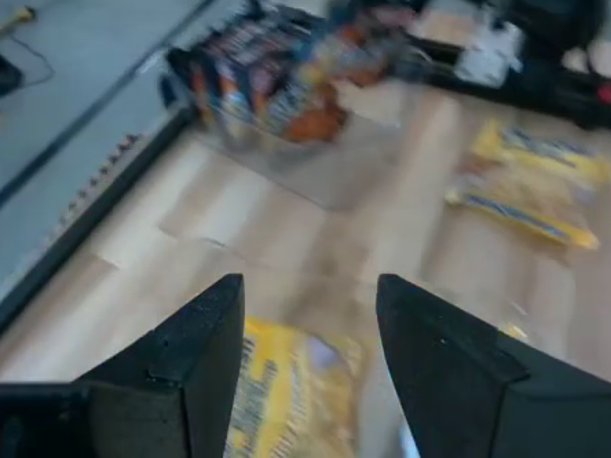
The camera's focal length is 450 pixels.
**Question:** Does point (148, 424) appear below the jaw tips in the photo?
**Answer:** Yes.

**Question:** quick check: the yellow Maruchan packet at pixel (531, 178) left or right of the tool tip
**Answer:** The answer is right.

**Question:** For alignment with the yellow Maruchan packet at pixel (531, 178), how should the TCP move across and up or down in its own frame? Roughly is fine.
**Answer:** Aligning the claw with the yellow Maruchan packet at pixel (531, 178) in the tool frame takes 0.24 metres right and 0.06 metres down.

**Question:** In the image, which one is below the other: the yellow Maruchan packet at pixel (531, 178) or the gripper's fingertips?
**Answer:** In the image, the gripper's fingertips are below the yellow Maruchan packet at pixel (531, 178).

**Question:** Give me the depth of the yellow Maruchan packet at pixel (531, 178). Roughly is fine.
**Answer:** The camera is 0.43 metres from the yellow Maruchan packet at pixel (531, 178).

